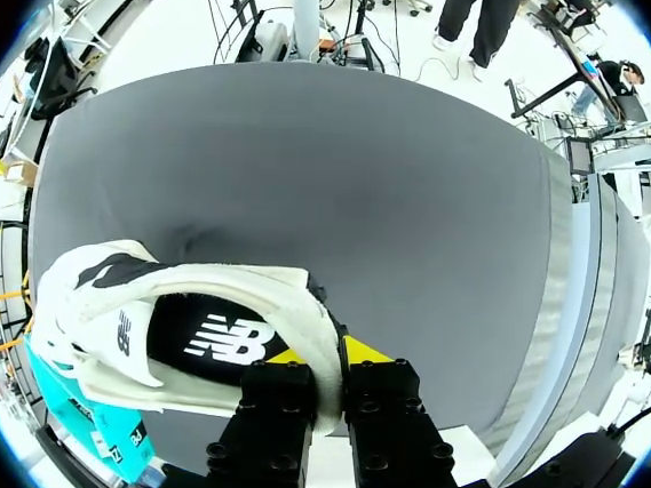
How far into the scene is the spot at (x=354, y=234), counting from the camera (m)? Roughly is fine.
0.35 m.
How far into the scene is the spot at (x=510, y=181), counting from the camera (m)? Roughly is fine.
0.36 m.
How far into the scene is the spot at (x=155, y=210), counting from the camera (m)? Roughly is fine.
0.34 m.
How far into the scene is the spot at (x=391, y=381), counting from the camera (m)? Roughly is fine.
0.08 m.
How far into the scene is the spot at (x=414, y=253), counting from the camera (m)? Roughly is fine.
0.35 m.
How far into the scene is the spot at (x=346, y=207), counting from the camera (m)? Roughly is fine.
0.35 m.
